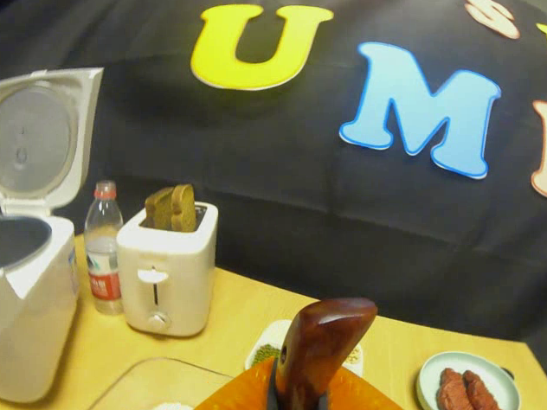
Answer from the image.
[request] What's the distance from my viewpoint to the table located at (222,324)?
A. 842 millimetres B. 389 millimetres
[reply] B
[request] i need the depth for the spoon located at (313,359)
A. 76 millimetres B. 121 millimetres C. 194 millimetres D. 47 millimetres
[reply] A
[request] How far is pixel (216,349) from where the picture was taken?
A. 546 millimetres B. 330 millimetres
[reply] B
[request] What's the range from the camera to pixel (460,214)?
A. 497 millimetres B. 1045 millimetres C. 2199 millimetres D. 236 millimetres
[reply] A
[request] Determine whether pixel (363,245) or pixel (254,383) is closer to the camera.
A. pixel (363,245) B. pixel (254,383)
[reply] B
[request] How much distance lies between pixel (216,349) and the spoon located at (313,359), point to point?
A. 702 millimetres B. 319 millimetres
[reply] B
